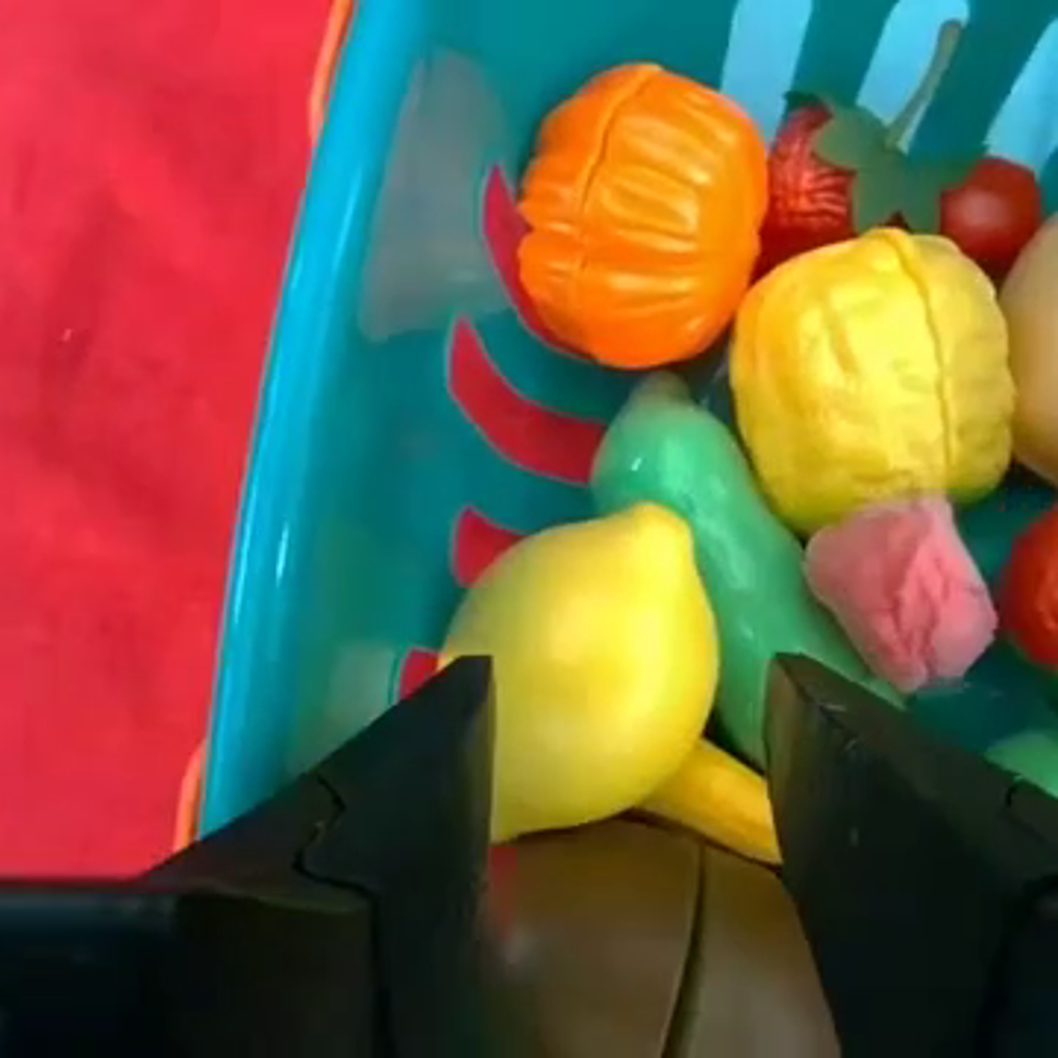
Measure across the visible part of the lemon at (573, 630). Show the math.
Actual size ≈ 4.3 cm
Edge pixels: (546, 529), (623, 810)
Size in pixels = √((623 - 546)² + (810 - 529)²) = 291 px
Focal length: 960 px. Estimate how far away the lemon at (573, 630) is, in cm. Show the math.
Distance = focal length · actual size / size in pixels = 960 · 4.3 / 291 = 14.2 cm
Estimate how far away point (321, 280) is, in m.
0.100
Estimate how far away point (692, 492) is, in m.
0.154
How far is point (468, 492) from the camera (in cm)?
15.8
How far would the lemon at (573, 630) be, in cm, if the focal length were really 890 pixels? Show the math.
Distance = focal length · actual size / size in pixels = 890 · 4.3 / 291 = 13.2 cm
